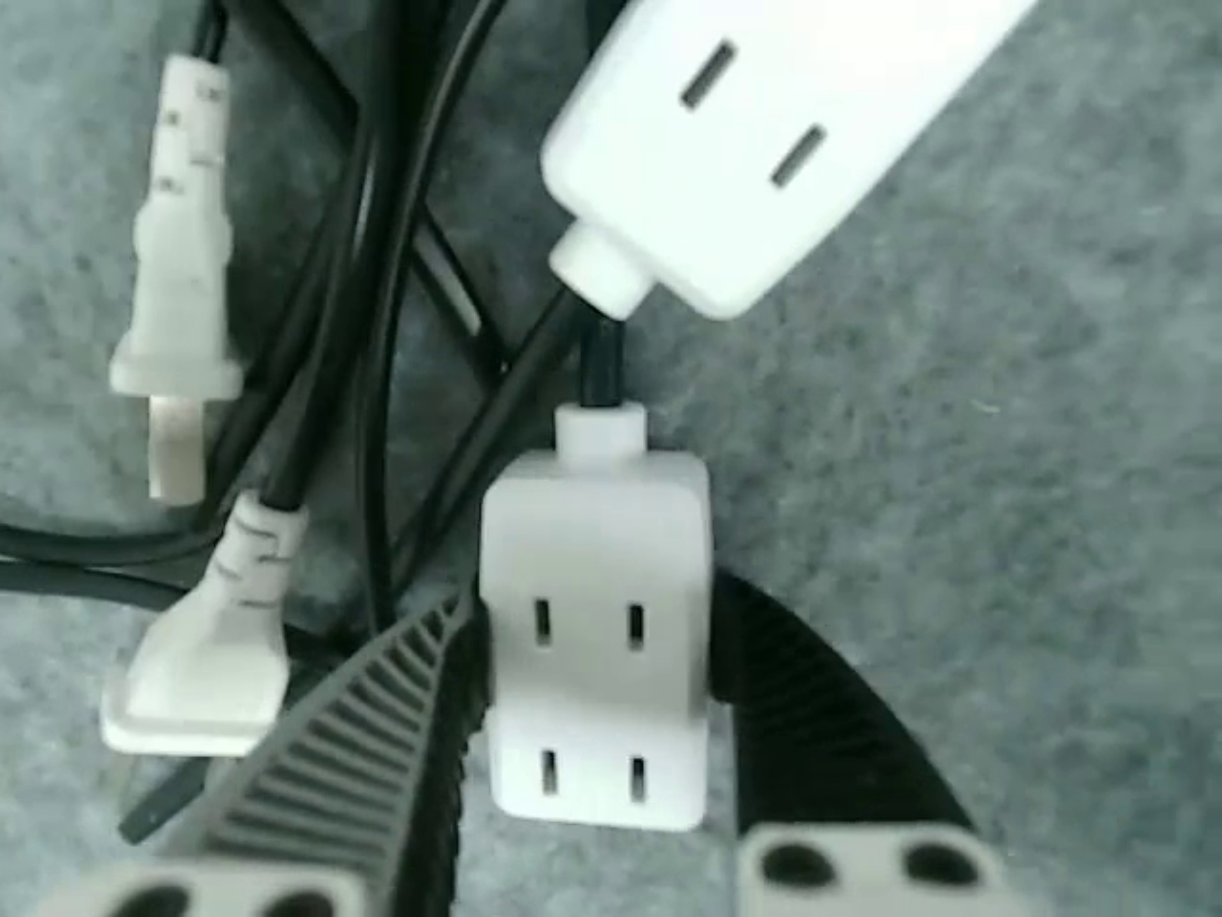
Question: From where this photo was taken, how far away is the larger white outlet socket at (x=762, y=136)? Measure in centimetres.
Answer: It's roughly 8 cm from the lens.

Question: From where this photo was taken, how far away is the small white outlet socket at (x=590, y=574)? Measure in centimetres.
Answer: It's roughly 10 cm from the lens.

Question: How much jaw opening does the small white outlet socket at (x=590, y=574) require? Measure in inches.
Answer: It measures about 1 in.

